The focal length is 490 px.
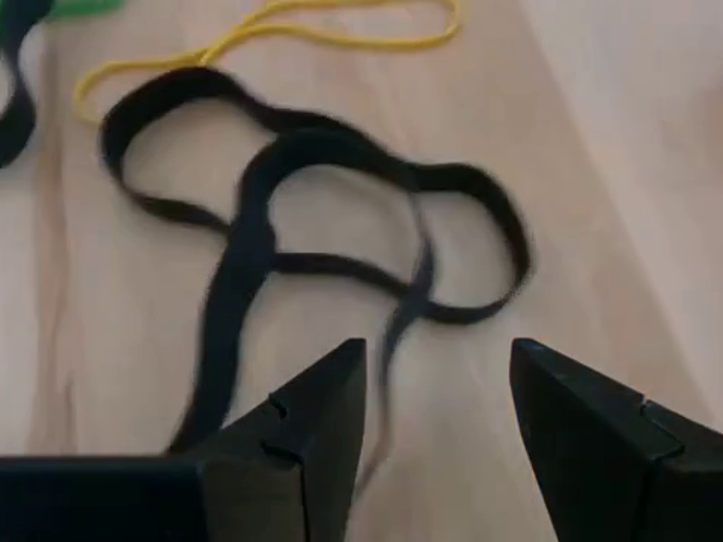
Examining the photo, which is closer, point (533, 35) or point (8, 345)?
point (8, 345)

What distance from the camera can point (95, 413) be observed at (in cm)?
14.6

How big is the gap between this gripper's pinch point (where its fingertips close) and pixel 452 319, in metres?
0.047

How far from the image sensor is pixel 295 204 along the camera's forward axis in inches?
6.72

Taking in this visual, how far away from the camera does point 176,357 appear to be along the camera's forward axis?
152 millimetres

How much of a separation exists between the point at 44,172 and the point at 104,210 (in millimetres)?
28

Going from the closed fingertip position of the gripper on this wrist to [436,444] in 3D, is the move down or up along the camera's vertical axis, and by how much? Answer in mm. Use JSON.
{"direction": "down", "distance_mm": 32}

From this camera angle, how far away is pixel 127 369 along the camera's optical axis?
0.151m

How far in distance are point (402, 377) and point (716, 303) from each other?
10.9cm

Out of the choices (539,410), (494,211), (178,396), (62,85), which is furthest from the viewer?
(62,85)

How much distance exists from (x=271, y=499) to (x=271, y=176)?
135 mm

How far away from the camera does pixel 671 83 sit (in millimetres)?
190

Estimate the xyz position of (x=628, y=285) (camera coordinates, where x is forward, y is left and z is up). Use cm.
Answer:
(15.9, -9.0, -0.5)

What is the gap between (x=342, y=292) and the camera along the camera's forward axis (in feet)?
0.521

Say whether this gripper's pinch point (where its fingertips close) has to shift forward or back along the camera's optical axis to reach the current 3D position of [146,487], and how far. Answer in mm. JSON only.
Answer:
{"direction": "back", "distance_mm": 72}

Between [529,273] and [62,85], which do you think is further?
[62,85]

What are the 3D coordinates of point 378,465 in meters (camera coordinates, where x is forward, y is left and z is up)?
(0.140, -0.005, -0.056)

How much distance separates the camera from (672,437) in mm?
60

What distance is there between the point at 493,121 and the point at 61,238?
157 millimetres

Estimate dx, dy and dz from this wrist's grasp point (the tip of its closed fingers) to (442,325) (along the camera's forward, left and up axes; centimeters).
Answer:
(4.6, -0.9, 0.2)

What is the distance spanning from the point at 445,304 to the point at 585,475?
0.086 meters

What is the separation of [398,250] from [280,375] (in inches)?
2.17

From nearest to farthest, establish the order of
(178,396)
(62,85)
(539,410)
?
(539,410), (178,396), (62,85)

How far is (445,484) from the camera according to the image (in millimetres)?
138

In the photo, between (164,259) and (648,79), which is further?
(648,79)

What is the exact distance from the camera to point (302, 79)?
0.191 metres

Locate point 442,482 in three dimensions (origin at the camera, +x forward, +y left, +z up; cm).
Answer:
(13.8, -2.3, -6.1)
